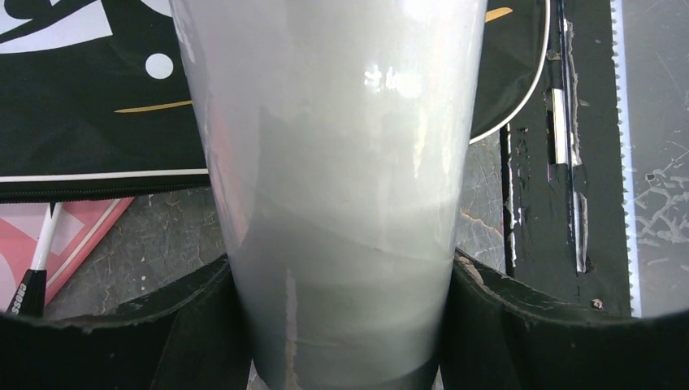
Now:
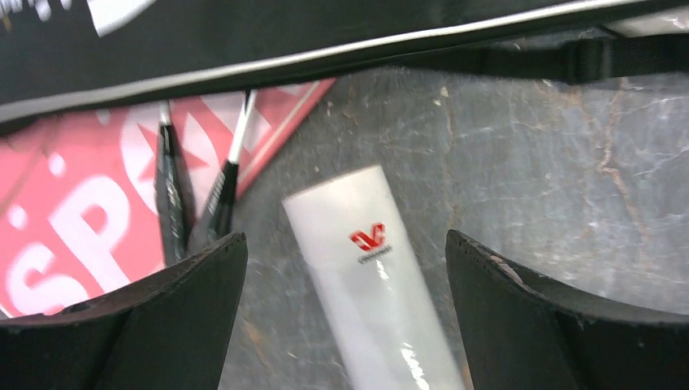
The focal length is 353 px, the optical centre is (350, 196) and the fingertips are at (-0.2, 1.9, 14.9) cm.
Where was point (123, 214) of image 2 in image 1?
out of view
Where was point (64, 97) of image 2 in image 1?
out of view
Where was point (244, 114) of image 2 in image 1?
[50, 217]
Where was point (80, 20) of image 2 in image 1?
out of view
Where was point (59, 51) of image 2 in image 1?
out of view
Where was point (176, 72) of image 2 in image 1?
out of view
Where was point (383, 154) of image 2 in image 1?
[210, 235]
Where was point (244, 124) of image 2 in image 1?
[52, 227]
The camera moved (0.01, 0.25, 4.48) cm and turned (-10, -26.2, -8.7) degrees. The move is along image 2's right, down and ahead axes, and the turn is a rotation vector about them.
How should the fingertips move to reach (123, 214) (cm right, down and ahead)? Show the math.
In image 1: out of view, so can't triangulate
Depth ≈ 30.0 cm
Right of the camera ≈ -19.5 cm
Down from the camera ≈ 1.6 cm
From the fingertips = (right, down, depth) − fingertips = (-19.5, 1.6, 30.0) − (-0.2, 1.9, 14.9) = (-19.3, -0.3, 15.1) cm
Would the fingertips close on that exact spot? no
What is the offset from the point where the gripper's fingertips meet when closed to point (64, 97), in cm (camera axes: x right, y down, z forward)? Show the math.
In image 1: out of view, so can't triangulate
Depth ≈ 26.0 cm
Right of the camera ≈ -21.4 cm
Down from the camera ≈ -7.4 cm
From the fingertips = (right, down, depth) − fingertips = (-21.4, -7.4, 26.0) − (-0.2, 1.9, 14.9) = (-21.2, -9.3, 11.1) cm
Would the fingertips close on that exact spot? no
